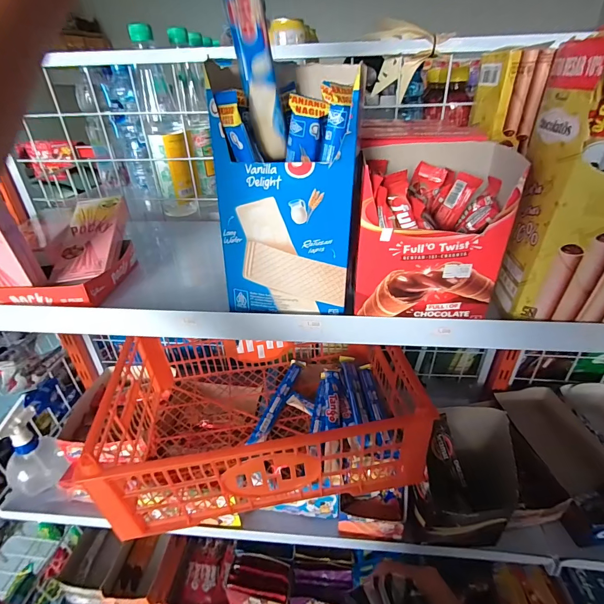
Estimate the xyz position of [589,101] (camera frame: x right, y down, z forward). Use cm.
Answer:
(18.4, -12.8, 22.7)

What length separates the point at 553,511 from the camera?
517 mm

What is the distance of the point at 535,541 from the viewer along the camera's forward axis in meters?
0.522

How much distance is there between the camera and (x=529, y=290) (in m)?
0.293

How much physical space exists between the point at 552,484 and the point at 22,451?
82.8 cm

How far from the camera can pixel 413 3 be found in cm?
77.0

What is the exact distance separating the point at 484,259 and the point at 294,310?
160 mm

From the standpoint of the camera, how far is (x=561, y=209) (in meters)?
0.257

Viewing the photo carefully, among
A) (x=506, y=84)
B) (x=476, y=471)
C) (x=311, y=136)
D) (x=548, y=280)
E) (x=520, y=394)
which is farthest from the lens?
(x=520, y=394)

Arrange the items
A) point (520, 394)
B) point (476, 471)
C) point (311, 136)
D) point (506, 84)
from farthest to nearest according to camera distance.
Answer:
point (520, 394) > point (476, 471) > point (506, 84) > point (311, 136)

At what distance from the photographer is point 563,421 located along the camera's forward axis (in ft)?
2.142

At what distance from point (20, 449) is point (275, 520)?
0.421 metres

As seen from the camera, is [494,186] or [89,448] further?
[89,448]

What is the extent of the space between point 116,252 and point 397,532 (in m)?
0.531

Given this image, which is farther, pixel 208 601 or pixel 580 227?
pixel 208 601

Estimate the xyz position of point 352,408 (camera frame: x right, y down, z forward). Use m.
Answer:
(0.078, 0.164, 0.549)

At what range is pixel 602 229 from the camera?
0.248 metres

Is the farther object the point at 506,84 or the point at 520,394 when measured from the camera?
the point at 520,394

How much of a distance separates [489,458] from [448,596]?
0.243 m

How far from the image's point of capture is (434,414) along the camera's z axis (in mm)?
410

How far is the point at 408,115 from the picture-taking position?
65.8 cm

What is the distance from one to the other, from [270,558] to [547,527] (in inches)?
20.67

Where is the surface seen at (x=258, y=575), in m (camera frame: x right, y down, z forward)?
(-0.088, 0.556, 0.719)
